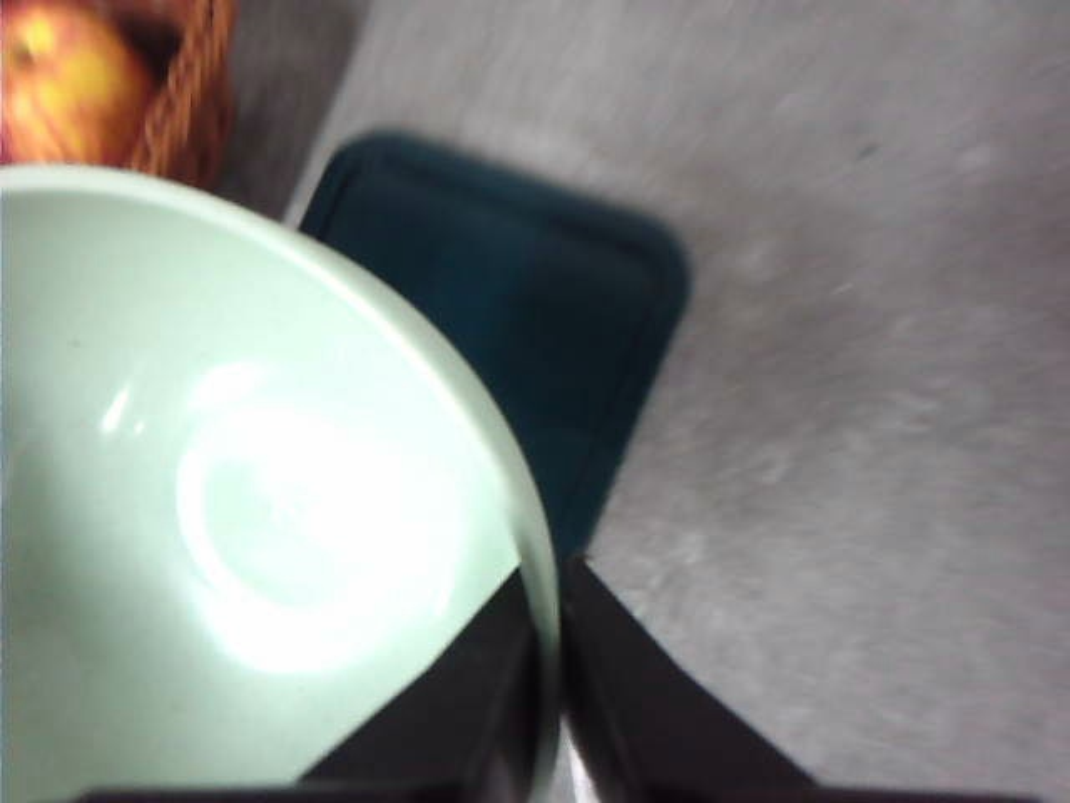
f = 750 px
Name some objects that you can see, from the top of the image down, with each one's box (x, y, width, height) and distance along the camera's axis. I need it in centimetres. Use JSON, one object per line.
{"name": "red yellow apple", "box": [0, 0, 154, 164], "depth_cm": 27.4}
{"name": "brown wicker basket", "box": [90, 0, 146, 187], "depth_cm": 27.5}
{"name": "dark teal tray", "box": [301, 134, 386, 425], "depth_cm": 29.5}

